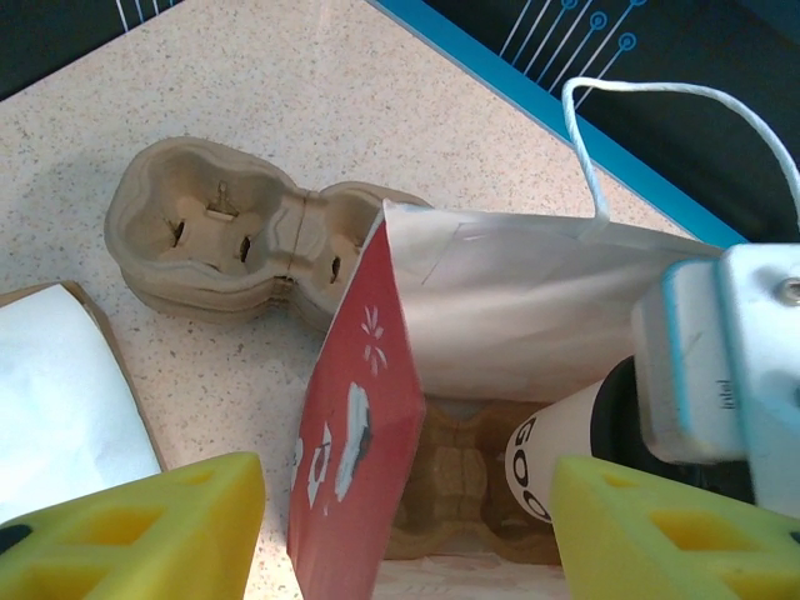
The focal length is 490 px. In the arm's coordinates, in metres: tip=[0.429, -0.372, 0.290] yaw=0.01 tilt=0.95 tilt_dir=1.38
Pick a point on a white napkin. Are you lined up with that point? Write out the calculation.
White napkin: at (73, 436)
Spot straight below the gripper: (394, 482)
Error right in the image ≈ -0.141 m
Error up in the image ≈ 0.040 m
Image right, in the arm's axes = (cos(yaw), sin(yaw)) = (cos(0.01), sin(0.01)) = (1.000, 0.010)
Image up, in the arm's axes = (-sin(yaw), cos(yaw)) = (-0.010, 1.000)
Move = error right × image right + error up × image up = -0.141 × (1.000, 0.010) + 0.040 × (-0.010, 1.000) = (-0.141, 0.039) m
Goal = tip + move = (0.429, -0.372) + (-0.141, 0.039) = (0.288, -0.333) m
Length of the move = √((-0.141)² + 0.039²) = 0.146 m
Lined up (within 0.02 m)? 0.146 ≥ 0.02, so no
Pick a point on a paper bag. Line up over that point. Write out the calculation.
Paper bag: at (476, 306)
Spot straight below the gripper: (394, 482)
Error right in the image ≈ 0.051 m
Error up in the image ≈ 0.076 m
Image right, in the arm's axes = (cos(yaw), sin(yaw)) = (cos(0.01), sin(0.01)) = (1.000, 0.010)
Image up, in the arm's axes = (-sin(yaw), cos(yaw)) = (-0.010, 1.000)
Move = error right × image right + error up × image up = 0.051 × (1.000, 0.010) + 0.076 × (-0.010, 1.000) = (0.050, 0.077) m
Goal = tip + move = (0.429, -0.372) + (0.050, 0.077) = (0.479, -0.295) m
Length of the move = √(0.050² + 0.077²) = 0.092 m
Lined up to begin with (within 0.02 m)? 0.092 ≥ 0.02, so no
